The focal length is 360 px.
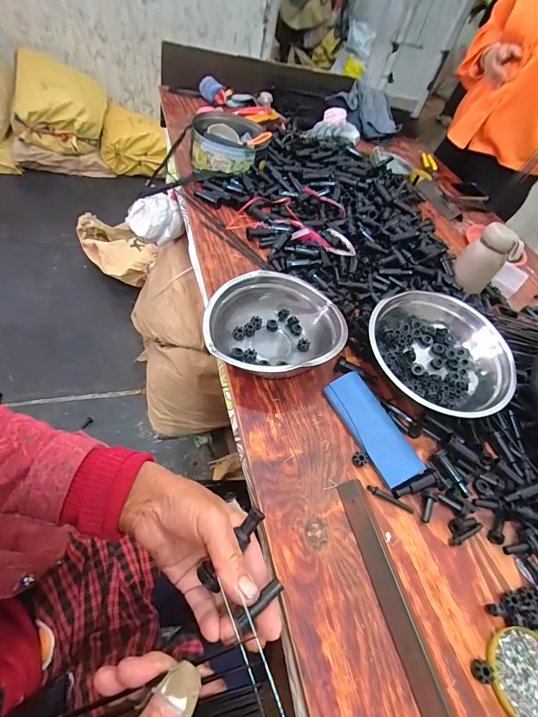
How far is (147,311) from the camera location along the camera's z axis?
1.065 meters

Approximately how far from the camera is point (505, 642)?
15.05 inches

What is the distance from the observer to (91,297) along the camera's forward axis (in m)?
1.555

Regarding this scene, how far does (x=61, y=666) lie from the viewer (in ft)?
1.349

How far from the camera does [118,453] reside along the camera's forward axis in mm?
321

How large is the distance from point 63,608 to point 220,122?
1.023 metres

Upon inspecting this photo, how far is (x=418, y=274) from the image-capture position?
73.4cm

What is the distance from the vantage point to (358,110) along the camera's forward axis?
1.232 m

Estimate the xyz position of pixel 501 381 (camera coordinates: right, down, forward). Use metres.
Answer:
(0.334, 0.033, 0.517)

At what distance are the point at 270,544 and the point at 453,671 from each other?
219 millimetres

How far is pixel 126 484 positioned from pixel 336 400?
307 millimetres

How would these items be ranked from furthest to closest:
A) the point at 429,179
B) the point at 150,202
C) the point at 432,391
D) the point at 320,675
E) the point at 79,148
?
the point at 79,148 → the point at 429,179 → the point at 150,202 → the point at 432,391 → the point at 320,675

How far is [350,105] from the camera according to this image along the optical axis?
3.938ft

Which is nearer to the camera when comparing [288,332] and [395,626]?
[395,626]

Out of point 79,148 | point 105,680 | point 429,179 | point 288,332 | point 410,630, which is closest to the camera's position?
point 105,680

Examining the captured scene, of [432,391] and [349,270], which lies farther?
[349,270]

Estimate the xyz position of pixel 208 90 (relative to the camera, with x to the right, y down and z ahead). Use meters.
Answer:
(-0.188, -0.838, 1.122)

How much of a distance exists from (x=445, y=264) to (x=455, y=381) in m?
0.312

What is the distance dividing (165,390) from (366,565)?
838 millimetres

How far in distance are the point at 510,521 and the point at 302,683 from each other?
0.335m

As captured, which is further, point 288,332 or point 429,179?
point 429,179

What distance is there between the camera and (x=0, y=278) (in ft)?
4.969

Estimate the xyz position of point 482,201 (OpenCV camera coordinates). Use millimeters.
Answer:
(693, -511, 1167)
